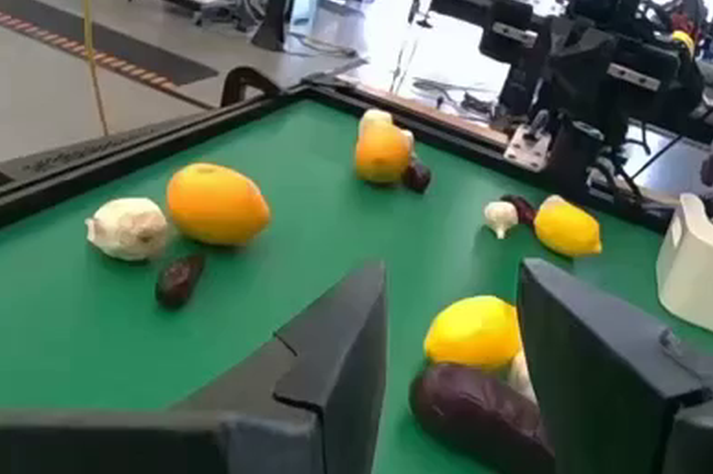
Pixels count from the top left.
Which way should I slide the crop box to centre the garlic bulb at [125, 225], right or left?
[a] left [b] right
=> a
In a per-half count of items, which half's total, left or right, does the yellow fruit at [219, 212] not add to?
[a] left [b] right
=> b
